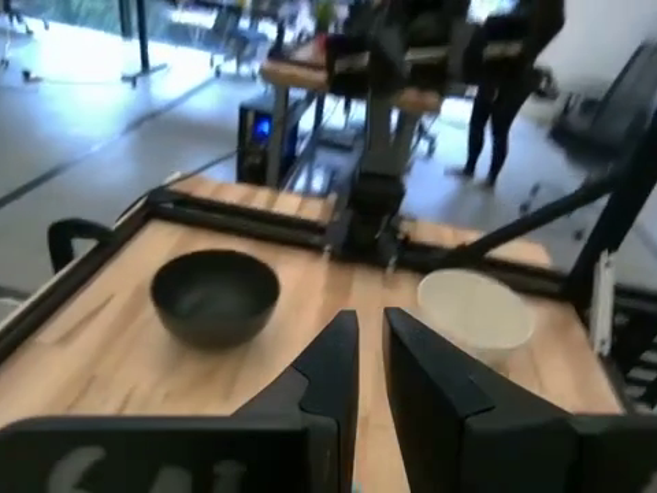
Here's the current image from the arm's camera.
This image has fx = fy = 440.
Is the spot at (453, 178) nearer to the camera than the spot at (95, 155), or the other way round? -> The spot at (95, 155) is closest.
Need depth of the spot at (589, 355) from the camera. Round it. -> 2 ft from the camera.
please estimate depth for the spot at (529, 132)
Round it. -> I'd say 16 ft.
If you stretched a string from the spot at (529, 132) straight to the spot at (453, 178), how long would it be? Round it. -> It comes to 7 ft.
How far is the spot at (2, 59) from me, looking through this camera? Round it. -> Around 14 ft.
how much further back is the spot at (605, 52) compared to the spot at (329, 359)
Round it. -> It's 11 ft farther away.
How far is it from the spot at (329, 359) over to the spot at (589, 355)? Round it. -> Straight line: 2 ft.
